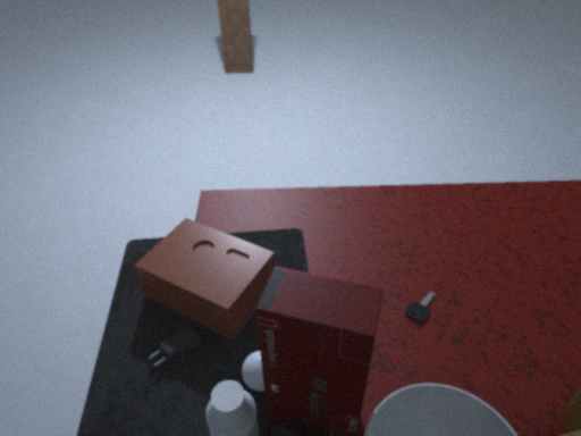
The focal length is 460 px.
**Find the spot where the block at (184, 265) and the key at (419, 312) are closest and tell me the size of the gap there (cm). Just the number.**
17.7

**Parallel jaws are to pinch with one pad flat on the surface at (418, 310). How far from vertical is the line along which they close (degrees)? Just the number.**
0

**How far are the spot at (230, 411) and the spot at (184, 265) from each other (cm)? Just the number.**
22.8

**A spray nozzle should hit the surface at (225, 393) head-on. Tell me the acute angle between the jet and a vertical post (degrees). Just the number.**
0

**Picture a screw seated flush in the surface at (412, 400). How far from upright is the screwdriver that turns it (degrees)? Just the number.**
65

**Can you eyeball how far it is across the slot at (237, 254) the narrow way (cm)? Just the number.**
1.4

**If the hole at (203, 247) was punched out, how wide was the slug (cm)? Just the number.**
2.9

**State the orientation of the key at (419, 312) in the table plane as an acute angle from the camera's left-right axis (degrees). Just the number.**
47

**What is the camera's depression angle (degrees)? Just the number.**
41

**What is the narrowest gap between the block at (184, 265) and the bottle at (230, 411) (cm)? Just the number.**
10.1

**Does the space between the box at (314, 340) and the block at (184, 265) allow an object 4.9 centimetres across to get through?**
yes

